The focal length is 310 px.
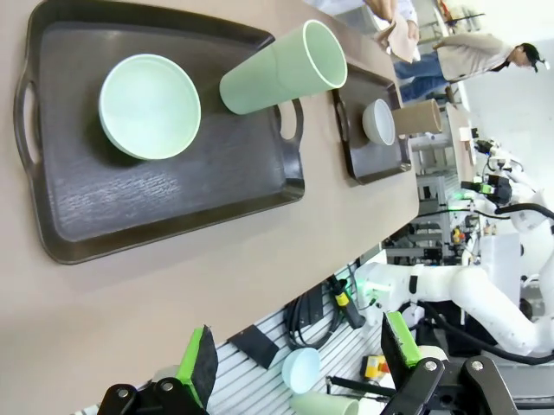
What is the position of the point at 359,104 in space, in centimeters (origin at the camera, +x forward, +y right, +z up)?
(79.4, 23.8, 29.8)

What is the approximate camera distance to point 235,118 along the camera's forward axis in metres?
0.496

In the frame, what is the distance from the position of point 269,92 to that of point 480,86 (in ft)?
12.738

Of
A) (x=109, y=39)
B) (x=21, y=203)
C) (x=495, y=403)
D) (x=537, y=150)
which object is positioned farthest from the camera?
(x=537, y=150)

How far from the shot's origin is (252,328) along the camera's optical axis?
71.1 cm

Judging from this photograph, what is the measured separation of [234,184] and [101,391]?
0.353 meters

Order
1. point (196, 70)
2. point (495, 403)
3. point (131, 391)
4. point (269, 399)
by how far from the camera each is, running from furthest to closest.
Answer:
1. point (269, 399)
2. point (196, 70)
3. point (131, 391)
4. point (495, 403)

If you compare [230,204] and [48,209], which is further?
[230,204]

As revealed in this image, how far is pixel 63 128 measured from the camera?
0.274 meters

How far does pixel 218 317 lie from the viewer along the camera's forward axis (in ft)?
1.508

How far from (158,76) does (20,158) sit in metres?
0.185

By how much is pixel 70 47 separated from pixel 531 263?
4297mm

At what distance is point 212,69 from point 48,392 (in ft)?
1.622

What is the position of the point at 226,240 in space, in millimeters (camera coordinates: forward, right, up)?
(480, -70, -41)

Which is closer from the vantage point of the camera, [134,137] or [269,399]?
[134,137]

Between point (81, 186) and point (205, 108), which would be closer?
point (81, 186)

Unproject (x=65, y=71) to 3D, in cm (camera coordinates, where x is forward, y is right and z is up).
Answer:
(26.8, -22.8, 15.8)

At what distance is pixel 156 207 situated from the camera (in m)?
0.373

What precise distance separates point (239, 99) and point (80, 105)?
0.764 feet

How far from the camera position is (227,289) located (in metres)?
0.477

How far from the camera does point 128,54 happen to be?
13.11 inches

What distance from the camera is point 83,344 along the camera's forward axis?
11.18 inches

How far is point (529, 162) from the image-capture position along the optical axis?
9.135ft
